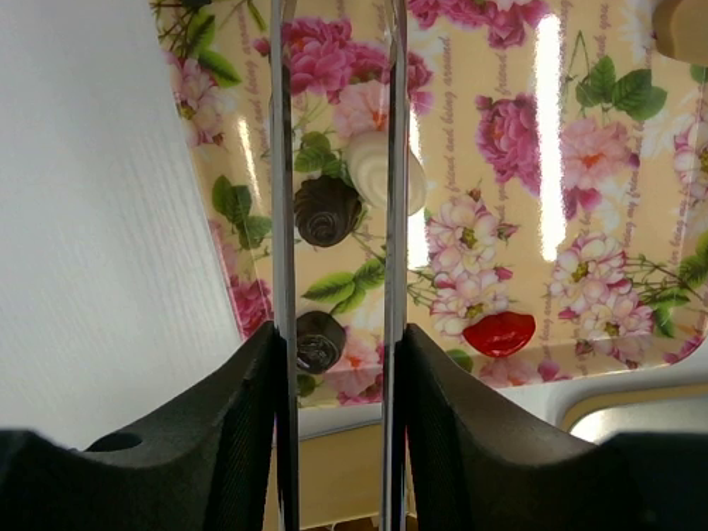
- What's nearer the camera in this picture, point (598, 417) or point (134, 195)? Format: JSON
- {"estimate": "point (134, 195)"}
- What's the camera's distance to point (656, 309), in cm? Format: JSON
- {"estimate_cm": 26.3}
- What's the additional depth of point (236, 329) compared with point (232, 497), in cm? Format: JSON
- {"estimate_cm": 19.5}
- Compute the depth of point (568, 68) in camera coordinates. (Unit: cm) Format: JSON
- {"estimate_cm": 21.2}
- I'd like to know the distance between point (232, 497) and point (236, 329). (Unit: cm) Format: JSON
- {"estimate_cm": 19.9}
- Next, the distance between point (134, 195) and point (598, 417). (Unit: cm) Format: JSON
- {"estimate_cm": 25.5}
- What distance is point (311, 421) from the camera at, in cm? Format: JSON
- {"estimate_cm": 29.3}
